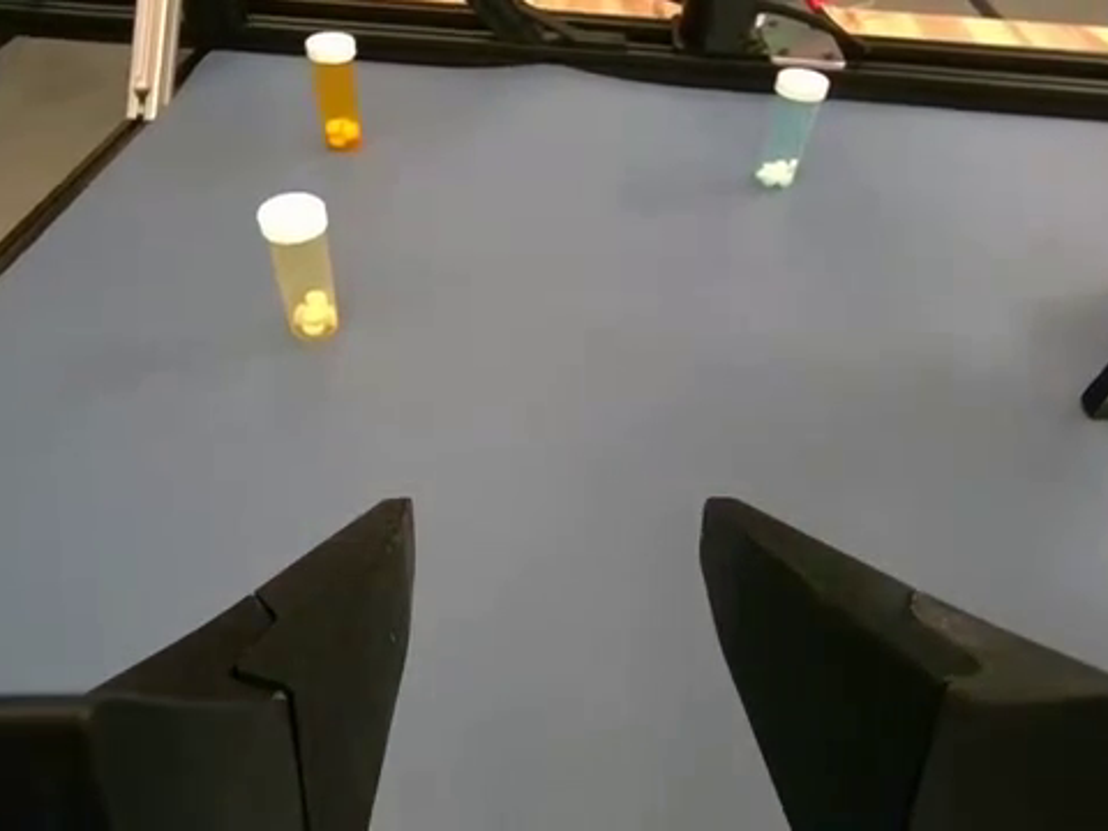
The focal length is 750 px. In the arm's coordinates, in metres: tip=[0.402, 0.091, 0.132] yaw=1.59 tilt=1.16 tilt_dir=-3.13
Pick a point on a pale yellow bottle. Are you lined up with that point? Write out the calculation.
Pale yellow bottle: pixel (292, 215)
Going straight down, the gripper lands: below the image
Error right in the image: about -0.095 m
Error up in the image: about 0.206 m
Image right, in the arm's axes = (cos(yaw), sin(yaw)) = (cos(1.59), sin(1.59)) = (-0.019, 1.000)
Image up, in the arm's axes = (-sin(yaw), cos(yaw)) = (-1.000, -0.019)
Move = error right * image right + error up * image up = -0.095 * (-0.019, 1.000) + 0.206 * (-1.000, -0.019) = (-0.204, -0.099) m
New position = tip + move = (0.402, 0.091) + (-0.204, -0.099) = (0.198, -0.008) m
Length of the move = sqrt((-0.204)^2 + (-0.099)^2) = 0.227 m
Lined up (within 0.02 m)? 0.227 >= 0.02, so no
